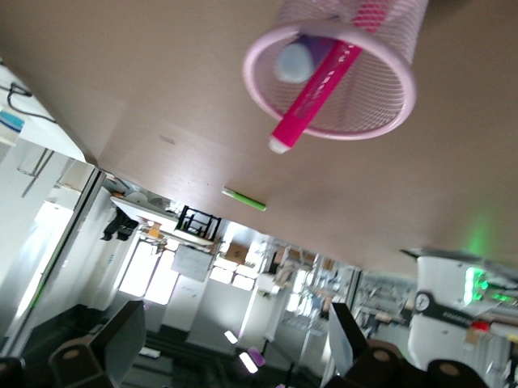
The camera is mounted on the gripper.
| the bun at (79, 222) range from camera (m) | Not visible. |
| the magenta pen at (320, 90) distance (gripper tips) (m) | 0.128 |
